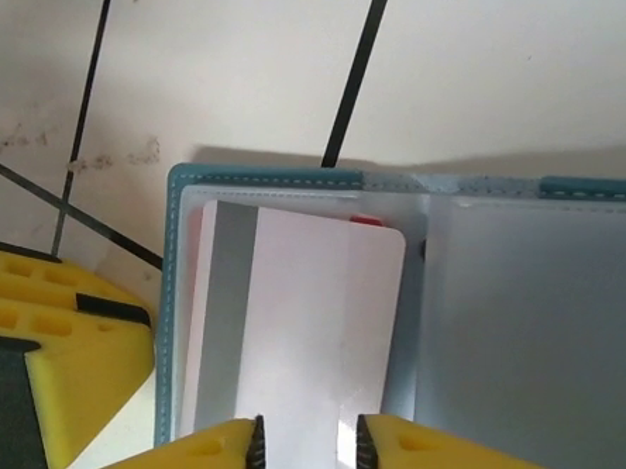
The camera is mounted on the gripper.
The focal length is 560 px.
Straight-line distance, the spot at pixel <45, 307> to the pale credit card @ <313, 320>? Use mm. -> 72
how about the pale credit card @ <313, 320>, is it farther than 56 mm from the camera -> Yes
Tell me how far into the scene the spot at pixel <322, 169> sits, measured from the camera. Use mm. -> 133
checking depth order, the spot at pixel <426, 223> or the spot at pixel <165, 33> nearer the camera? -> spot at pixel <426, 223>
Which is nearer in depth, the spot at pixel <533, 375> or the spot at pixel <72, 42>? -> spot at pixel <533, 375>
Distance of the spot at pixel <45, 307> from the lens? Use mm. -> 144
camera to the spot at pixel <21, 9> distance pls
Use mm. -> 208
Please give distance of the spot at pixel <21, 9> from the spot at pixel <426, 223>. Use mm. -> 181
